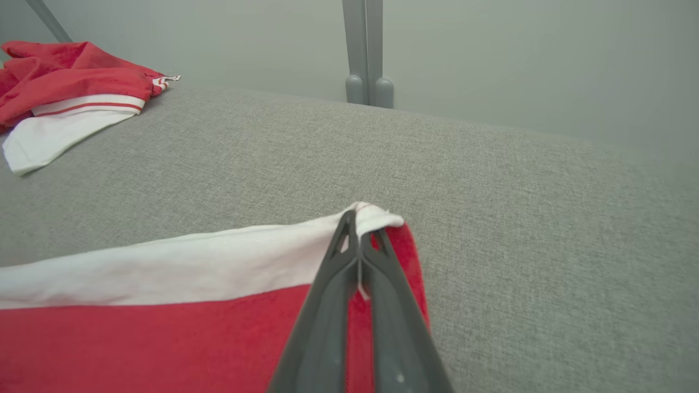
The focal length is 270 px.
Between the spot at column 629, row 232 and the spot at column 523, row 272, what's the distance (millimetres)? Roughly is fine. Spell it out.
Eighty millimetres

Give me the range from the camera to the spot at column 270, row 67. Answer in millimetres. Roughly is fine. Spell it out.
Six hundred thirty-one millimetres

Is it more than 190 millimetres from the camera to the spot at column 632, row 119?
Yes

